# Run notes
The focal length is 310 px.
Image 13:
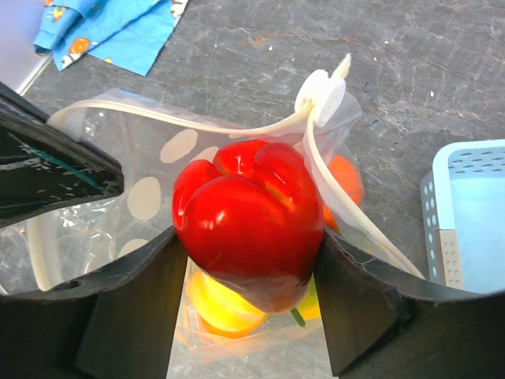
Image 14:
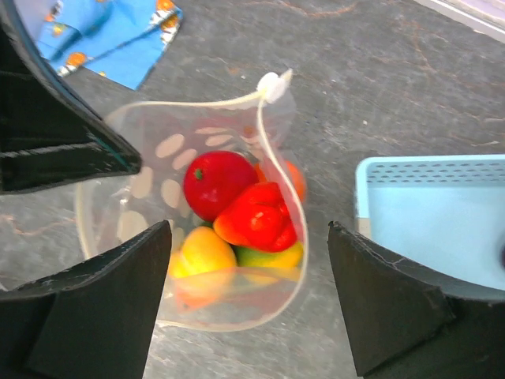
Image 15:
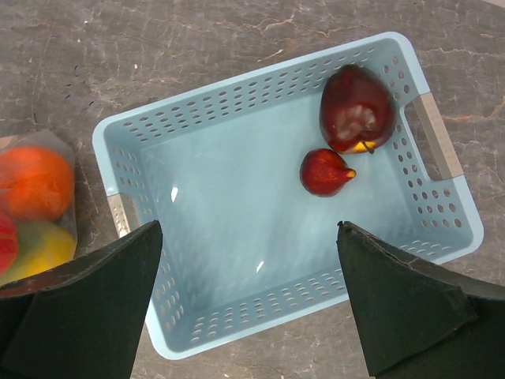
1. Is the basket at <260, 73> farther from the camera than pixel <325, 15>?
Nope
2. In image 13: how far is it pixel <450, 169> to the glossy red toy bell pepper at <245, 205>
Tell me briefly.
About 0.245 meters apart.
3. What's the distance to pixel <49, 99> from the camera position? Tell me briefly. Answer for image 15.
The depth is 0.345 meters.
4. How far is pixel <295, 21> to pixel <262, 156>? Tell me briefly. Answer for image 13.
I get 0.329 meters.
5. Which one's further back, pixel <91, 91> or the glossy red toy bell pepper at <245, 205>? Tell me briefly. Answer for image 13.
Pixel <91, 91>.
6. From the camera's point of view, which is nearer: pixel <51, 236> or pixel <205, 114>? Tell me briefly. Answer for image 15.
Going with pixel <51, 236>.
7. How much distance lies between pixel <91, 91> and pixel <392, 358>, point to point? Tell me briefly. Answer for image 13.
Around 0.467 meters, point to point.
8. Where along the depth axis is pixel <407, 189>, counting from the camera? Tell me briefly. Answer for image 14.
Roughly 0.390 meters from the viewpoint.
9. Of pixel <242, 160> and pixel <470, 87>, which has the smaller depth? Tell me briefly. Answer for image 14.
I'd say pixel <242, 160>.
